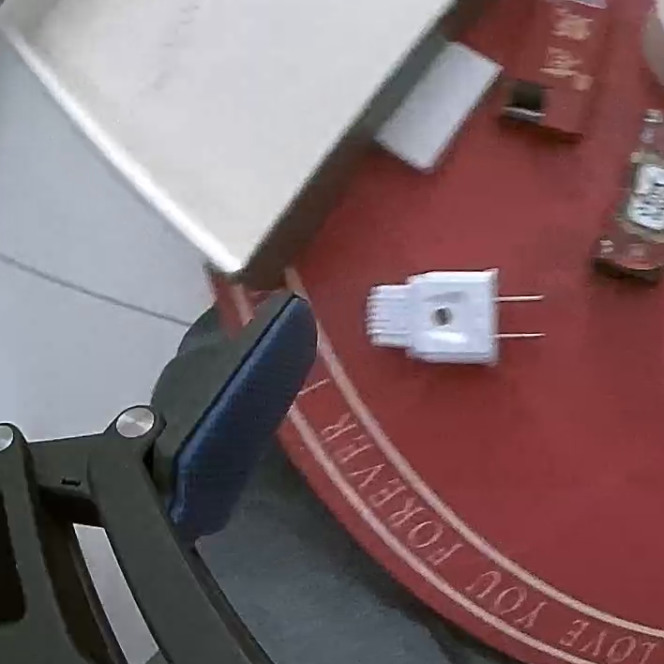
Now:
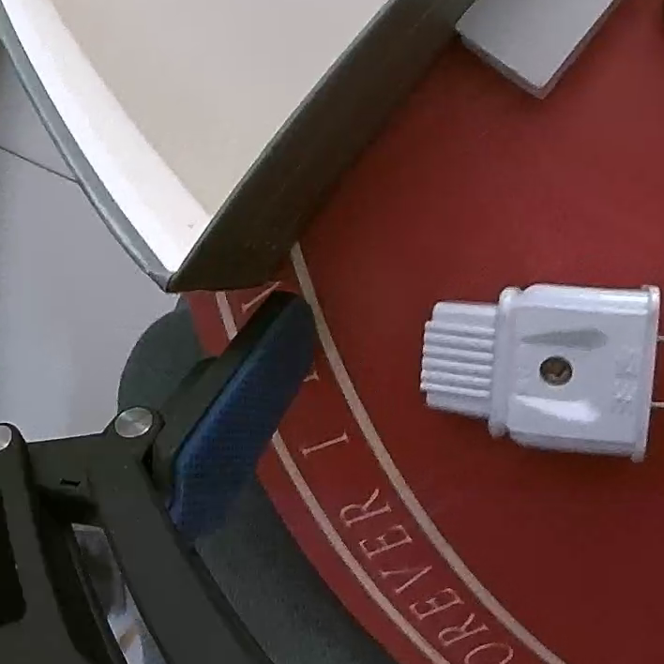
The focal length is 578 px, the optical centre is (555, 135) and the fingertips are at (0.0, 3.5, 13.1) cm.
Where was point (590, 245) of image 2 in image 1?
[459, 252]
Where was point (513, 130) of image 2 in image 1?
[412, 193]
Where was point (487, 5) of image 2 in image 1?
[391, 125]
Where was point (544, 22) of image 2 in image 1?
[425, 132]
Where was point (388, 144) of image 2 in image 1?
[342, 204]
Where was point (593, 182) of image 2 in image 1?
[459, 218]
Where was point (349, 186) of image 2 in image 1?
[321, 227]
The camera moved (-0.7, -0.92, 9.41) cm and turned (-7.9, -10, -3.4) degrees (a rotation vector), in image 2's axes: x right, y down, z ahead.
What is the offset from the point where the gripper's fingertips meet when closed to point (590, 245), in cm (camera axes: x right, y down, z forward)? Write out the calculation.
Same point in image 1: (459, 252)
Lens distortion: small
Without the rotation = (459, 252) rotated by (7.9, 10, 3.4) degrees = (557, 167)
Shift in y = 167 - 245 = -78 px
Pixels from centre = 167 - 135 = 32 px
Depth = (focal length * move down - pixels from centre * move ahead) / shift = (578 * (-0.92) - 32 * 9.41) / (-78) = (-531.76 - 301.12) / (-78) = -832.88 / (-78) = 10.7 cm
Right of the camera = (x - centre x) * depth / focal length = (590 - 555) * 10.7 / 578 = 0.6 cm
Down from the camera = (y - centre y) * depth / focal length = (245 - 135) * 10.7 / 578 = 2.0 cm
Offset = (right, down, depth) - fingertips = (0.6, 2.0, 10.7) - (0.0, 3.5, 13.1) = (0.6, -1.5, -2.4) cm
Between the fingers? no
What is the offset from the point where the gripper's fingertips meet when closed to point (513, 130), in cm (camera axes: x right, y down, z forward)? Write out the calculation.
Same point in image 1: (412, 193)
Lens distortion: too large to triangulate
Depth: about 11.9 cm
Right of the camera = (x - centre x) * depth / focal length = (513 - 555) * 11.9 / 578 = -0.9 cm
Down from the camera = (y - centre y) * depth / focal length = (130 - 135) * 11.9 / 578 = -0.1 cm
Offset = (right, down, depth) - fingertips = (-0.9, -0.1, 11.9) - (0.0, 3.5, 13.1) = (-0.9, -3.6, -1.2) cm
Between the fingers? no
